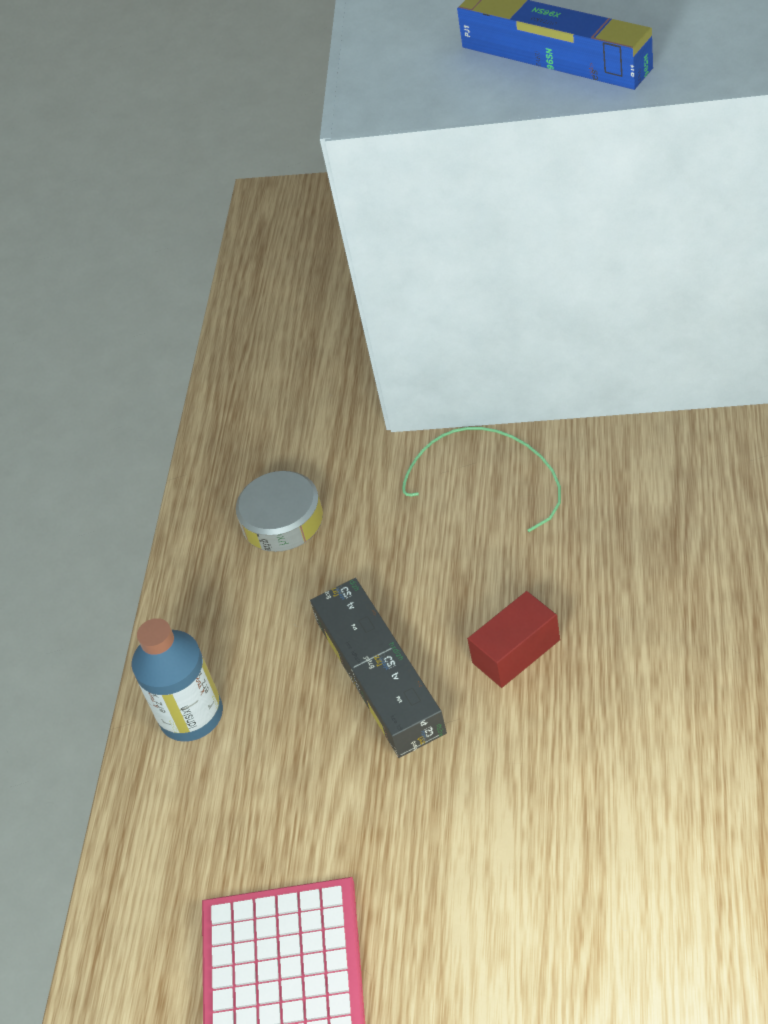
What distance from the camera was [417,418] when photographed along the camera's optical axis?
1.67m

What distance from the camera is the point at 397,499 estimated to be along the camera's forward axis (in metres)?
1.62

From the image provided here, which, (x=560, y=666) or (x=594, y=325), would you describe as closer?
(x=560, y=666)

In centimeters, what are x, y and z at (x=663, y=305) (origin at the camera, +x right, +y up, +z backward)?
(27.0, 19.9, -152.9)

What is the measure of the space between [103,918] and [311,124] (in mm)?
2357

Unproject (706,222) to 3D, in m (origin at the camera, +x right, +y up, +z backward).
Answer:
(0.295, 0.265, -1.449)

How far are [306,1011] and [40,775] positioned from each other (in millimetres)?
1253

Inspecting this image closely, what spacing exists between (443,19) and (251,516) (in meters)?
0.51

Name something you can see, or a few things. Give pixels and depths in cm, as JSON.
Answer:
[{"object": "can", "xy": [279, 511], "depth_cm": 158.8}]

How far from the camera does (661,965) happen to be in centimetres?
125.9

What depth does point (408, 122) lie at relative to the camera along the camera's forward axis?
1397mm

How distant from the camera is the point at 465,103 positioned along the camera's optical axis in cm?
140.2

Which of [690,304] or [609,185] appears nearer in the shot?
[609,185]

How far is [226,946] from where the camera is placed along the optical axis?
1311 millimetres

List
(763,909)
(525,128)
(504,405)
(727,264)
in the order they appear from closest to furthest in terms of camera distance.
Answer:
(763,909) < (525,128) < (727,264) < (504,405)

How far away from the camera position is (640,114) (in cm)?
136.3

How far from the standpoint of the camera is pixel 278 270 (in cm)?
188.3

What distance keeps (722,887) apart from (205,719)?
48.3cm
